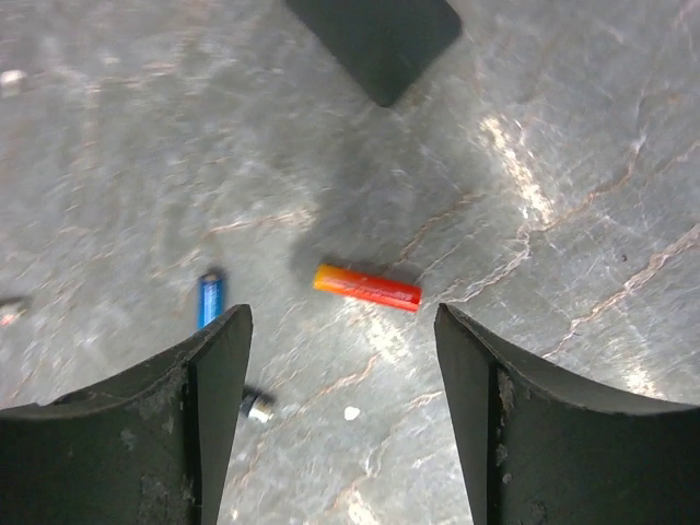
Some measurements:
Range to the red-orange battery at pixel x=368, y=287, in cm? It's roughly 16.8 centimetres from the lens.
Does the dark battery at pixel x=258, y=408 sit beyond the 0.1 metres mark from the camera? Yes.
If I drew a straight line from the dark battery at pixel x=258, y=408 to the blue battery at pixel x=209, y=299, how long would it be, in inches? About 2.2 inches.
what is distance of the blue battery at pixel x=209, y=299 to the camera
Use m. Roughly 0.180 metres.
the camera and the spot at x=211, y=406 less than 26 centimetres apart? Yes.
